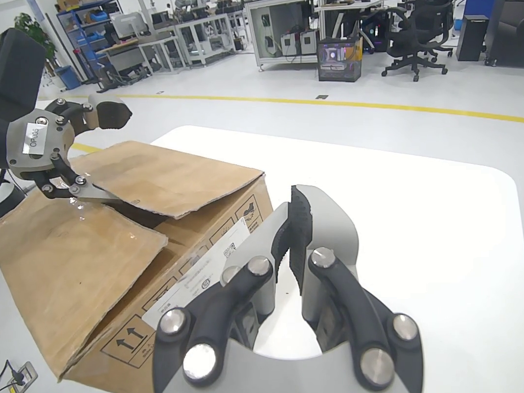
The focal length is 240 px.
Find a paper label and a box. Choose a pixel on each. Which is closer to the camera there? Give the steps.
Paper label: pixel (34, 143), depth ~ 23.3 cm
Box: pixel (103, 265), depth ~ 20.3 cm
Depths: 20.3 < 23.3
Answer: box
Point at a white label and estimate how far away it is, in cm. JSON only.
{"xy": [208, 269], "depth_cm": 23.7}
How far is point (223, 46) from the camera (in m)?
4.857
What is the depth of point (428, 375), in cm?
24.2
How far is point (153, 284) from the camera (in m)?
0.192
